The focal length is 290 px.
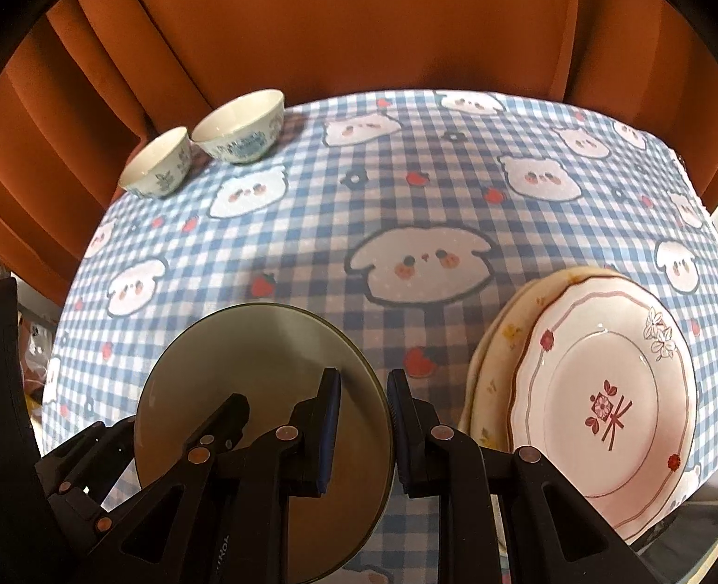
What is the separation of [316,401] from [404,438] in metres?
0.032

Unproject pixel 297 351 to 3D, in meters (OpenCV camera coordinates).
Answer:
(-0.028, 0.027, 0.127)

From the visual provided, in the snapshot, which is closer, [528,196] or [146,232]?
[528,196]

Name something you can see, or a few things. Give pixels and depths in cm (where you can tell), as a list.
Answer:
- cream plate [495,340]: 14.3 cm
- pink floral plate [606,405]

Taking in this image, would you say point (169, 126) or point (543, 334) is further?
point (169, 126)

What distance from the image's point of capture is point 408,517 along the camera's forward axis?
0.137 m

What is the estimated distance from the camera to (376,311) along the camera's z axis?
8.15 inches

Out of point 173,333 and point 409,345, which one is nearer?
point 409,345

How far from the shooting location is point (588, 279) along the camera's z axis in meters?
0.138

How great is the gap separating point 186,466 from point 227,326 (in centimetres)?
7.6

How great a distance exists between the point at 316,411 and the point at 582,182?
363 mm

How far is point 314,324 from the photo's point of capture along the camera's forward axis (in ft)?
0.377

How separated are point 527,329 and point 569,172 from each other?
0.848 ft

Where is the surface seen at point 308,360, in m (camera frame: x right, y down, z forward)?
(-0.023, 0.031, 0.126)

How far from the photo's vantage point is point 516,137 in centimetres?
29.3

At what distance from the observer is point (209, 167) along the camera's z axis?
348 millimetres

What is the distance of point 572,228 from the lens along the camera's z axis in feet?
0.714

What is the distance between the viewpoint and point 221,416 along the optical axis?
0.382 feet
